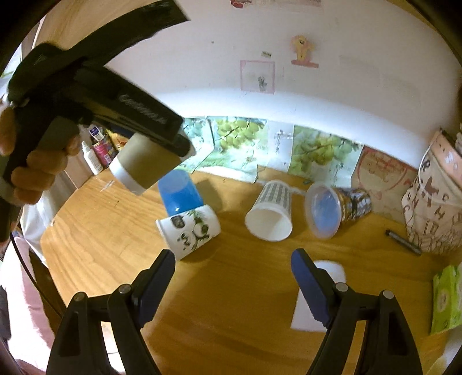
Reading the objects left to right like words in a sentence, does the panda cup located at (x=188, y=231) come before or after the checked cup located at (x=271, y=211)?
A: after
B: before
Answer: B: before
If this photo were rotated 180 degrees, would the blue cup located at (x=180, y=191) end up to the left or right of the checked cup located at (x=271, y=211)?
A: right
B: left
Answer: A: right
